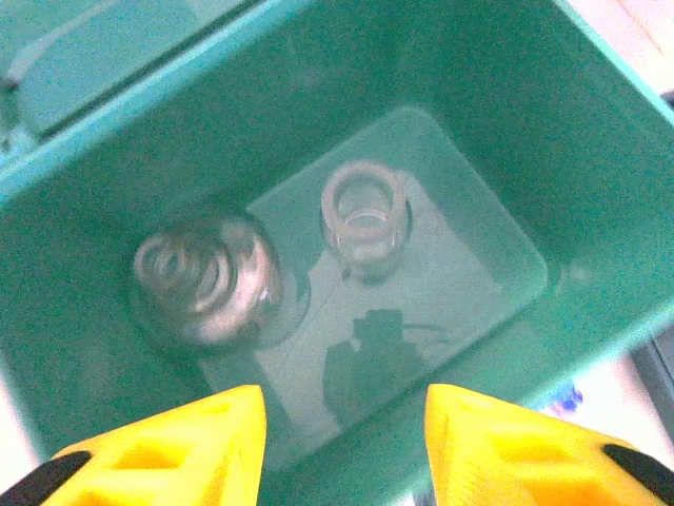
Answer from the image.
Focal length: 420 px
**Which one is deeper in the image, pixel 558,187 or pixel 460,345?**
Pixel 460,345

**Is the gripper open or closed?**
It's open.

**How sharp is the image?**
Blurry and grainy.

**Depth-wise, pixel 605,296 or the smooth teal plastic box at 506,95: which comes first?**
Pixel 605,296

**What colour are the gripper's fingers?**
The gripper's fingers are bright yellow.

